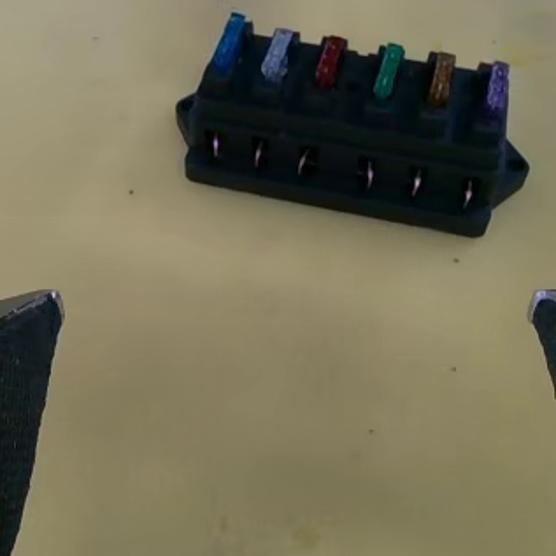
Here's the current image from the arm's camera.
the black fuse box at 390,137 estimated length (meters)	0.102
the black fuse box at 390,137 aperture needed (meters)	0.046
